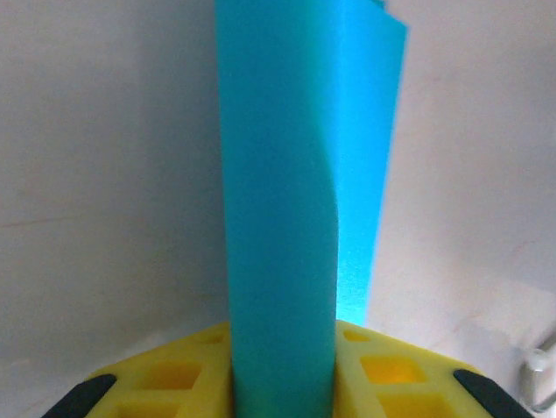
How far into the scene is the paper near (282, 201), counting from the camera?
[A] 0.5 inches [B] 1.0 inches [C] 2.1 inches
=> [C]
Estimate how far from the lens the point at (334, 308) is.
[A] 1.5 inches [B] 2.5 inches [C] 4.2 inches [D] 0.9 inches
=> [B]
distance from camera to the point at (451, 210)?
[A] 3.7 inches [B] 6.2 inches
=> [B]
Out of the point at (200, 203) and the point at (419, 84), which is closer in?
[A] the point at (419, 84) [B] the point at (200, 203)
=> [B]
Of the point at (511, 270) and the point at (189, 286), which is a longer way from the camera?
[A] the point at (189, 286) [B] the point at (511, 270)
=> [B]
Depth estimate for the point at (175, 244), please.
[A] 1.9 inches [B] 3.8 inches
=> [B]
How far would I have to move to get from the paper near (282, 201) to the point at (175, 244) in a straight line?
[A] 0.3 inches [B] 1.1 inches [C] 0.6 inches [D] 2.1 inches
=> [D]
